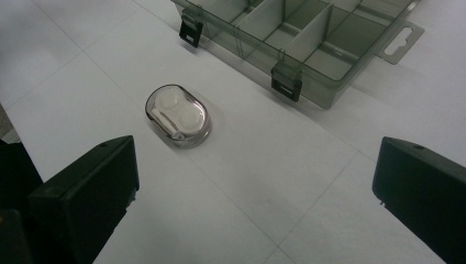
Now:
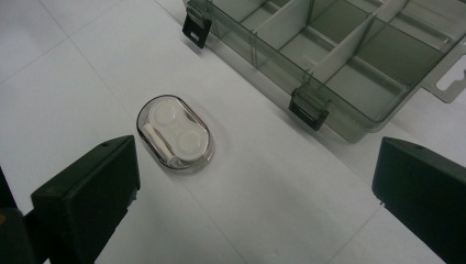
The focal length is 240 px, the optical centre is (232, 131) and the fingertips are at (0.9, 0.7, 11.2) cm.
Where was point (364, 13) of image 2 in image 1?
[324, 4]
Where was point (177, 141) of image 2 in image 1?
[180, 119]
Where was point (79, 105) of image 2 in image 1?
[95, 103]
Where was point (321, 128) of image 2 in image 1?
[299, 99]
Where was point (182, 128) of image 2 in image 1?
[183, 109]
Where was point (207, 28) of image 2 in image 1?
[199, 29]
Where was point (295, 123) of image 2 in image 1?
[278, 99]
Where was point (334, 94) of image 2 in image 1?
[303, 64]
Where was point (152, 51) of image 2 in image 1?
[154, 54]
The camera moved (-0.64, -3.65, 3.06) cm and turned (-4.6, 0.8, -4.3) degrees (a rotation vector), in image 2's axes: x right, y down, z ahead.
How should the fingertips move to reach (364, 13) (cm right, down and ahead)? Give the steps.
Same point in image 1: (324, 4)
Lens distortion: small
With the camera's turn undone = (324, 4) rotated by (4.6, -0.8, 4.3) degrees = (335, -13)
Parallax in x = 335 - 364 = -29 px
Pixels from centre = 335 - 232 = 103 px
Depth = (focal length * move right - pixels from centre * move ahead) / parallax = (240 * (-0.64) - 103 * 3.06) / (-29) = (-153.6 - 315.18) / (-29) = -468.78 / (-29) = 16.2 cm
Right of the camera ~ 9.0 cm
Down from the camera ~ -8.1 cm
Offset = (right, down, depth) - fingertips = (9.0, -8.1, 16.2) - (0.9, 0.7, 11.2) = (8.1, -8.8, 5.0) cm
If I closed now, would that point be between the fingertips? no
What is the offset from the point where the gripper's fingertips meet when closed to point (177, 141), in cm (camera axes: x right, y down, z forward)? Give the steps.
Same point in image 1: (180, 119)
Lens distortion: small
With the camera's turn undone = (180, 119) rotated by (4.6, -0.8, 4.3) degrees = (178, 95)
Parallax in y = 95 - 141 = -46 px
Pixels from centre = 95 - 131 = -36 px
Depth = (focal length * move down - pixels from centre * move ahead) / parallax = (240 * (-3.65) - (-36) * 3.06) / (-46) = (-876 - (-110.16)) / (-46) = -765.84 / (-46) = 16.6 cm
Right of the camera = (x - centre x) * depth / focal length = (177 - 232) * 16.6 / 240 = -3.8 cm
Down from the camera = (y - centre y) * depth / focal length = (141 - 131) * 16.6 / 240 = 0.7 cm
Offset = (right, down, depth) - fingertips = (-3.8, 0.7, 16.6) - (0.9, 0.7, 11.2) = (-4.7, 0.0, 5.4) cm
If I closed now, would that point be between the fingertips? no
